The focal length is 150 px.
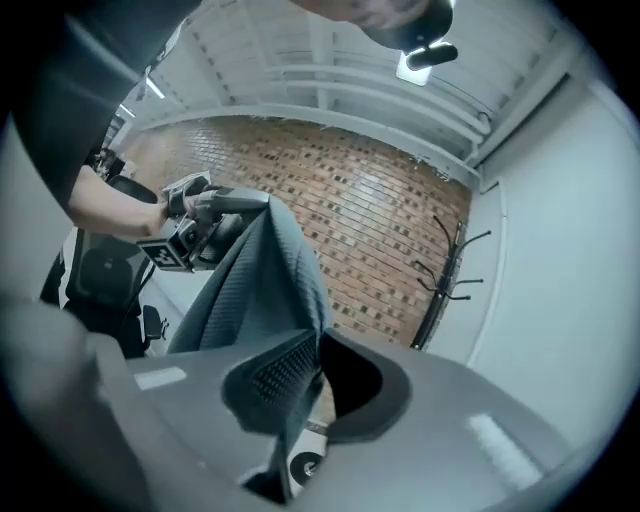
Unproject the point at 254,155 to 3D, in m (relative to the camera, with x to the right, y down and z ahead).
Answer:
(-0.646, -0.949, 1.219)

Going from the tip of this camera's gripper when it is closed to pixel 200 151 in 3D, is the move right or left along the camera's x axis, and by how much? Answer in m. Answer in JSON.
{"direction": "left", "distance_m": 1.500}

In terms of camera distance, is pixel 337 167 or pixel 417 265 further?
pixel 337 167

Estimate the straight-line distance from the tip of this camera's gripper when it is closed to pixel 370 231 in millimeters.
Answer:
991

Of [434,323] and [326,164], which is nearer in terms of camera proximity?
[434,323]

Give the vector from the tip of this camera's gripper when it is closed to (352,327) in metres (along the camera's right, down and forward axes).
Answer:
(0.207, 0.426, 0.813)

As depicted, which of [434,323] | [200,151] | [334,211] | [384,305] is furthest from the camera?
[200,151]

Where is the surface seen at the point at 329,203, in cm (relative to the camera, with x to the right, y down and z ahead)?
(5.5, -37.5, 106.9)

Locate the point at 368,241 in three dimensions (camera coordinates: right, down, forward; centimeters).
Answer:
(31.8, -8.9, 100.1)

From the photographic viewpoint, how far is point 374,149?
1.120 meters

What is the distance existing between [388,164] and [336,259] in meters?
0.911

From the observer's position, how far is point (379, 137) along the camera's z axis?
112.6 cm

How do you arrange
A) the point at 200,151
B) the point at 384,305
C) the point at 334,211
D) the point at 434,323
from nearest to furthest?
the point at 434,323, the point at 384,305, the point at 334,211, the point at 200,151

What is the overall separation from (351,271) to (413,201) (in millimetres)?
729

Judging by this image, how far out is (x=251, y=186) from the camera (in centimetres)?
115.8

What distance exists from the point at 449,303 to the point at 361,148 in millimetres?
1426

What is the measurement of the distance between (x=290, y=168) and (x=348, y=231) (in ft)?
2.400

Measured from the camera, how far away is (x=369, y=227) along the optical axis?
3.331 ft

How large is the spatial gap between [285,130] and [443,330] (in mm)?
2180

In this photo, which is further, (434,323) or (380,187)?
(380,187)

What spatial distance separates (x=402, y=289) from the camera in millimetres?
931

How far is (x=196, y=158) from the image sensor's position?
1330mm

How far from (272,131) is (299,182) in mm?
785

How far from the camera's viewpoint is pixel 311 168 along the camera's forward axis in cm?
113.3

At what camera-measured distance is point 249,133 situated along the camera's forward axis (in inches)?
50.77

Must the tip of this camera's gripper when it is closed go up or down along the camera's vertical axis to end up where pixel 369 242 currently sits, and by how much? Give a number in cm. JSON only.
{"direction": "up", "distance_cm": 13.5}

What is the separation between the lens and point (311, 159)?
1.149 m
